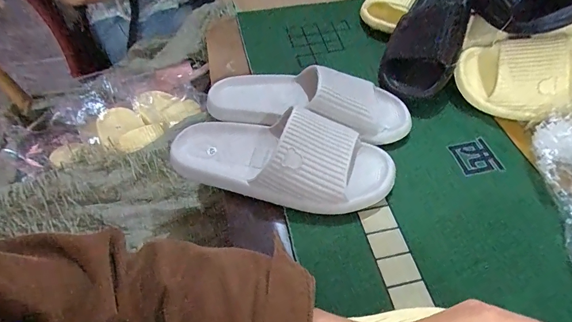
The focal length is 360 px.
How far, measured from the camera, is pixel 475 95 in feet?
1.71

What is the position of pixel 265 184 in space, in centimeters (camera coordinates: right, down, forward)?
(-2.4, 2.7, 42.4)

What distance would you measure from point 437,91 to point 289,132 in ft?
0.84

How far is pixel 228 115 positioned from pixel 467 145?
33.1cm

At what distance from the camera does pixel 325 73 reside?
0.49 meters

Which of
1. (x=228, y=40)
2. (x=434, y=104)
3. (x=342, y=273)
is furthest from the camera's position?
(x=228, y=40)

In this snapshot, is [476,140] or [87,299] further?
[476,140]

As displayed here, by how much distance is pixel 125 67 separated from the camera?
0.84 m

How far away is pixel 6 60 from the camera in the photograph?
7.061 feet

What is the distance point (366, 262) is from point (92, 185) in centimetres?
41.5

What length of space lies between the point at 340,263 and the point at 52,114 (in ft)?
2.61

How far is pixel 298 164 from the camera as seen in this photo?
1.350ft

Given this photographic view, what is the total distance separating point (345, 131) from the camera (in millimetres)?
440

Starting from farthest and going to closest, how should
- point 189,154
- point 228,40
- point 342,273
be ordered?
point 228,40 > point 189,154 > point 342,273

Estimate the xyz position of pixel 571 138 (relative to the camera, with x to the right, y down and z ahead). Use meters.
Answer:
(0.345, -0.027, 0.437)

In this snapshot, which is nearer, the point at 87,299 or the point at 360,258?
the point at 87,299

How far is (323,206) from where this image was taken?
1.374 feet

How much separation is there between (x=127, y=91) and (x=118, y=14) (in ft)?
0.93

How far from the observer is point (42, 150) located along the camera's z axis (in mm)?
751

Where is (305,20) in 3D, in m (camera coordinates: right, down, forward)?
(0.037, -0.265, 0.681)

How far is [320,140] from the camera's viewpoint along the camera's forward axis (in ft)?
1.40

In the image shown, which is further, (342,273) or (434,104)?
(434,104)

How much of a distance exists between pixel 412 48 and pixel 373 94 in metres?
0.11
